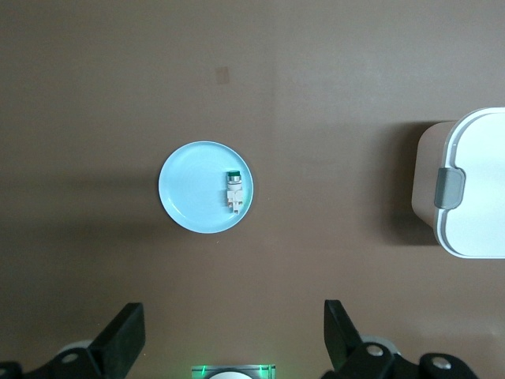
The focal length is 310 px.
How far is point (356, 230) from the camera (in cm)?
63.9
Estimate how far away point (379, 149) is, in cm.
60.2
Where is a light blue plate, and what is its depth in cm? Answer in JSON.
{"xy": [192, 185], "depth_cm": 60.9}
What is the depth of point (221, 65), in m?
0.56
